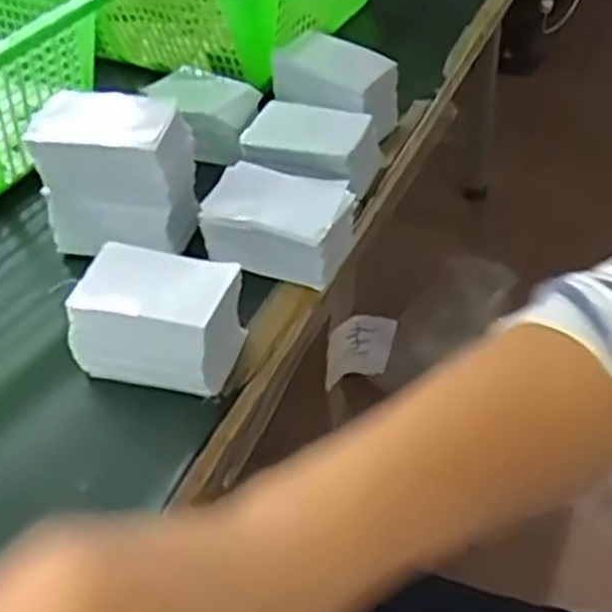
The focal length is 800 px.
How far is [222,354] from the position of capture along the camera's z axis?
47.6 centimetres

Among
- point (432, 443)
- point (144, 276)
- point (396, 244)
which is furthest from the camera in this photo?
point (396, 244)

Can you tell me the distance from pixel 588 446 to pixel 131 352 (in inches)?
10.41

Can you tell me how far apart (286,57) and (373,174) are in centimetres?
13.7

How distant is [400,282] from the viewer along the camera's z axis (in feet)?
4.70

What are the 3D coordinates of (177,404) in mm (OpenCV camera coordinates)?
(-77, 60, 491)

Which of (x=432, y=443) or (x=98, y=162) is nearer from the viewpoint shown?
(x=432, y=443)

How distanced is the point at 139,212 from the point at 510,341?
11.78 inches

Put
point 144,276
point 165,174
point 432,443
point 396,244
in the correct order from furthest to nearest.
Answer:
point 396,244
point 165,174
point 144,276
point 432,443

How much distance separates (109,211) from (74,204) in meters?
0.03

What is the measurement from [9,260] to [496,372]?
461 mm

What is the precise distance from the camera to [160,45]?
73.5 centimetres

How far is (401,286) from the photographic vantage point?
4.710ft

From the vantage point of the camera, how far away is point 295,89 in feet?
2.12

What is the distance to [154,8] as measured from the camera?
70.4 cm

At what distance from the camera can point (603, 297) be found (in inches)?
12.86

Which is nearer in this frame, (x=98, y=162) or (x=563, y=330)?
(x=563, y=330)

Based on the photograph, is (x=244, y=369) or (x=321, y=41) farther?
(x=321, y=41)

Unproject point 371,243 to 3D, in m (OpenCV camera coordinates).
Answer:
(0.117, -0.111, 1.410)

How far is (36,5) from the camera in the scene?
692 mm

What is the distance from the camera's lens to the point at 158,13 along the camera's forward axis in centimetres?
70.6

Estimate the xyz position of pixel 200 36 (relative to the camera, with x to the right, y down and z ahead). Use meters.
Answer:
(-0.091, -0.234, 0.700)

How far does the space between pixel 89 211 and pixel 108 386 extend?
127mm
